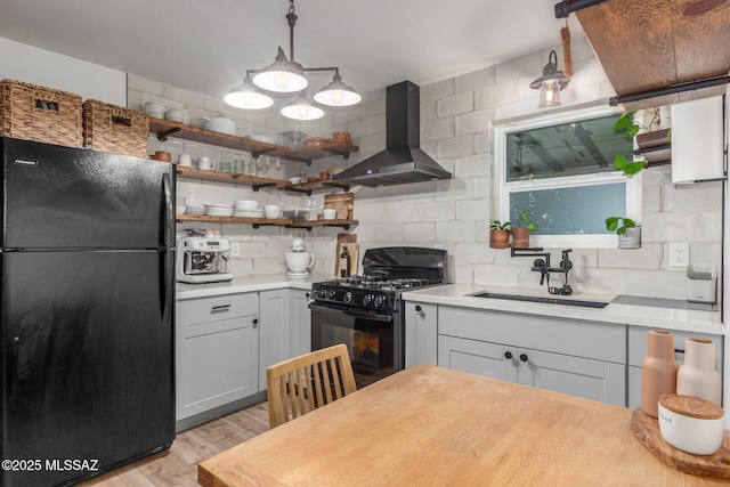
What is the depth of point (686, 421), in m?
0.79
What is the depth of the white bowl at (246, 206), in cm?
338.5
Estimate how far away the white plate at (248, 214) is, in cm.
341.6
